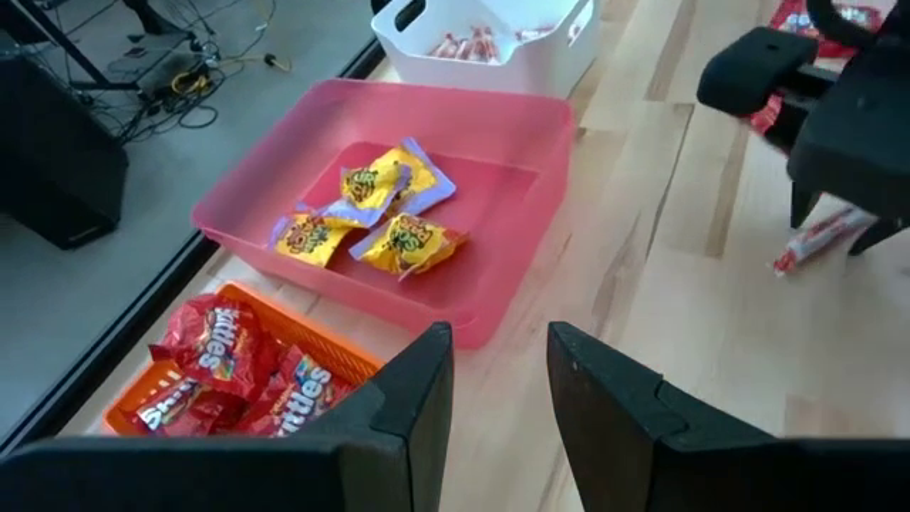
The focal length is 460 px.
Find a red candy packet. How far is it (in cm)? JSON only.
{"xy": [219, 346], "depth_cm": 26.6}
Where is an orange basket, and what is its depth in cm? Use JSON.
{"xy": [292, 327], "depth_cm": 29.0}
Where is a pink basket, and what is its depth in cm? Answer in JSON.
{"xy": [494, 135], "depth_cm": 38.0}
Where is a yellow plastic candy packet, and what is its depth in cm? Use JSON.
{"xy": [408, 243], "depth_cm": 32.5}
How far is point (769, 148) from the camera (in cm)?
33.9
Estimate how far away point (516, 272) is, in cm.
30.6
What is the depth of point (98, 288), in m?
1.85
